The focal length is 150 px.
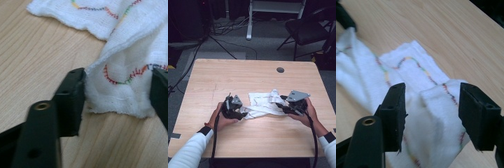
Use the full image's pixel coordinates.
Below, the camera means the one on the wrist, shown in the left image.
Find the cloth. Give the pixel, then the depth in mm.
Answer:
(127,84), 98 mm

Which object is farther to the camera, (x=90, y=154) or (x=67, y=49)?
(x=67, y=49)

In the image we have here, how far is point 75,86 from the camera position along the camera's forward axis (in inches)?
3.12

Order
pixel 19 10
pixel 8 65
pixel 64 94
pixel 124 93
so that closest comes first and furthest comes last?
1. pixel 64 94
2. pixel 124 93
3. pixel 8 65
4. pixel 19 10

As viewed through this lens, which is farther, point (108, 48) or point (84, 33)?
point (84, 33)

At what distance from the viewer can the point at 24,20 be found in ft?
0.510

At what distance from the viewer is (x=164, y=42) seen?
0.315ft

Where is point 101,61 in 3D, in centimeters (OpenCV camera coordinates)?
(1.2, -1.4, 9.6)

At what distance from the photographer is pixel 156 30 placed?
96 mm

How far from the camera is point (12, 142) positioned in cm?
6.7

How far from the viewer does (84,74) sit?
0.309 feet

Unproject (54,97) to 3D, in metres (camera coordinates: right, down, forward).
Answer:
(-0.014, 0.006, 0.075)

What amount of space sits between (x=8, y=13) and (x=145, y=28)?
0.447 ft

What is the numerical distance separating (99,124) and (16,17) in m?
0.131

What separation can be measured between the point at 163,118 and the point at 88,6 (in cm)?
12.8

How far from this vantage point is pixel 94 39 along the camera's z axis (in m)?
0.139

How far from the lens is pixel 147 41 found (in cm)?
9.6

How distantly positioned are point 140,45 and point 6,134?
0.286 ft
